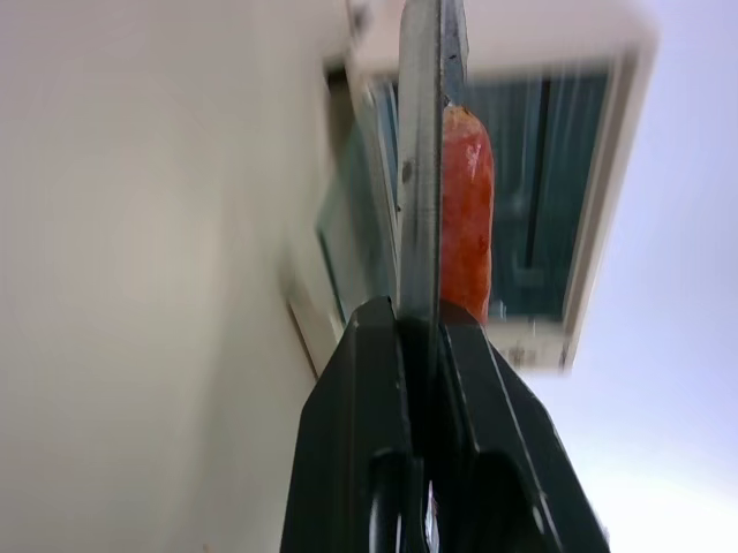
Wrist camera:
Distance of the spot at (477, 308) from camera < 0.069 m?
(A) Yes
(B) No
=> (B) No
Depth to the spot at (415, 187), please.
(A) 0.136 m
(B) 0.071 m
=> (B) 0.071 m
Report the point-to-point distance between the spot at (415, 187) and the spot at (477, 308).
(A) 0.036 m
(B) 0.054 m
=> (B) 0.054 m
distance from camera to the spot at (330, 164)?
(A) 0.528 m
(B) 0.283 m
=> (B) 0.283 m
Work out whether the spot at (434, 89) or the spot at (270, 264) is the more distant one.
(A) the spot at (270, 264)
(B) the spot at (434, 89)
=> (A) the spot at (270, 264)
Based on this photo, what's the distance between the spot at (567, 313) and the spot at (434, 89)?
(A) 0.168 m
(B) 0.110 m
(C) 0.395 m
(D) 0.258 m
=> (C) 0.395 m
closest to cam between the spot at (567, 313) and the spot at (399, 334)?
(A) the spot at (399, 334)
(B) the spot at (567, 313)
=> (A) the spot at (399, 334)
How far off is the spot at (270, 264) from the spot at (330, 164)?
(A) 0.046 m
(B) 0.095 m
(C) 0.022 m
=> (B) 0.095 m
